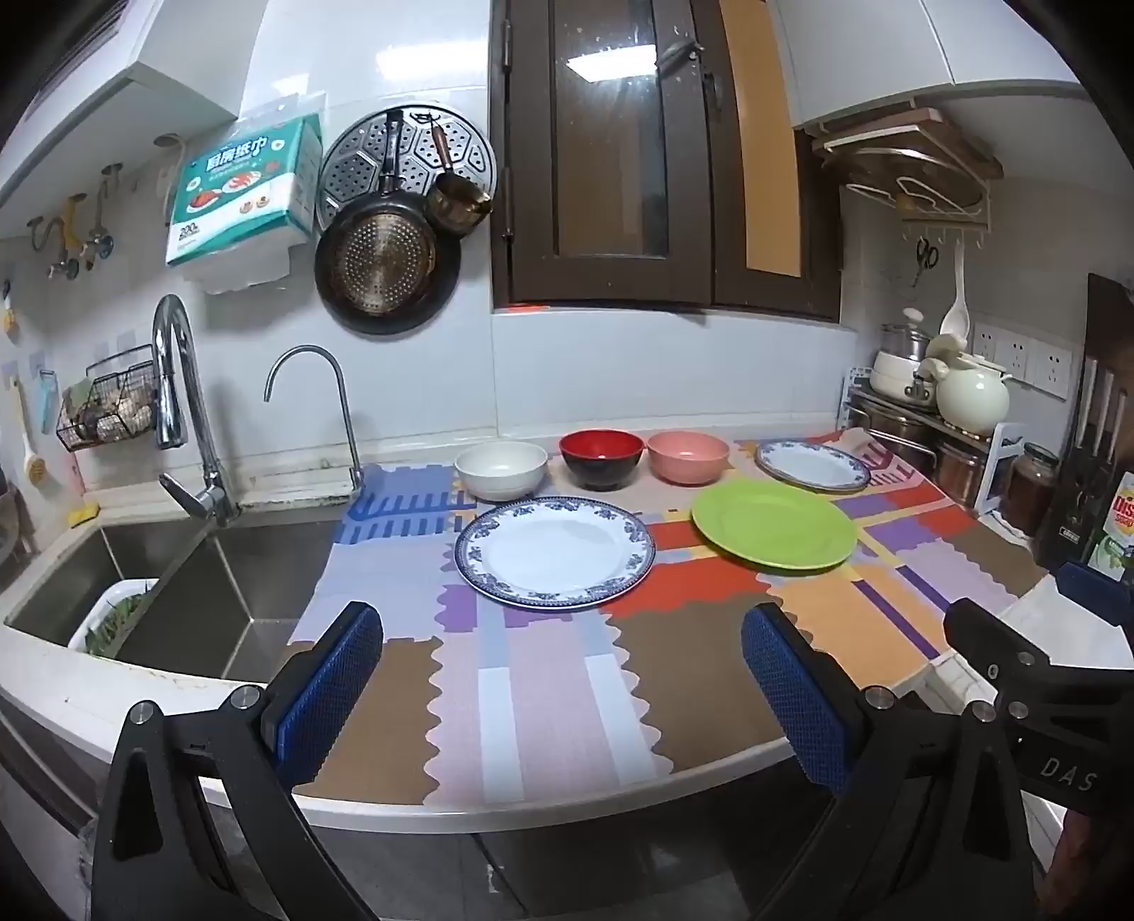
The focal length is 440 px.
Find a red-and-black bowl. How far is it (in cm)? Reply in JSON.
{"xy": [608, 445], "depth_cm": 65.6}
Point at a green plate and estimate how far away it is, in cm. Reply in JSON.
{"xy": [777, 526], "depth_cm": 50.4}
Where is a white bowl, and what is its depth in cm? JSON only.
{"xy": [494, 462], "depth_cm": 63.7}
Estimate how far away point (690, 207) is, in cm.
56.9
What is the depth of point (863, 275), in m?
0.687
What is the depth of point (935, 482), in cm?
58.6
